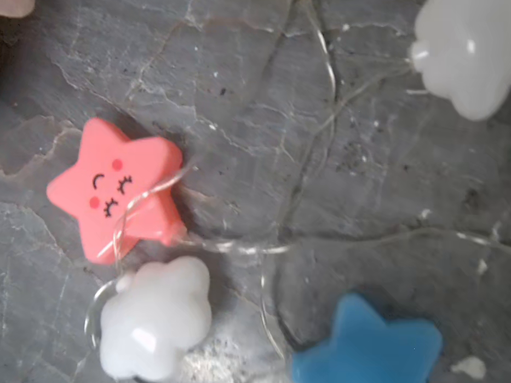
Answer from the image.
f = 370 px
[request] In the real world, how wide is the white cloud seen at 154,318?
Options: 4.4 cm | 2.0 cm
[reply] 4.4 cm
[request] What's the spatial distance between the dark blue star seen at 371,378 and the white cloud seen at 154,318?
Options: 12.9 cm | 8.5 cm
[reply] 8.5 cm
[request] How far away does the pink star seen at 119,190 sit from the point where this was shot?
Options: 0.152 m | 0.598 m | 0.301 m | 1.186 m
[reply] 0.152 m
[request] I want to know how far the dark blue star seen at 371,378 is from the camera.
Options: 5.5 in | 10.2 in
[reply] 5.5 in
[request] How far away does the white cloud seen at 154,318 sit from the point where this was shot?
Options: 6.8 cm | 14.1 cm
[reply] 14.1 cm
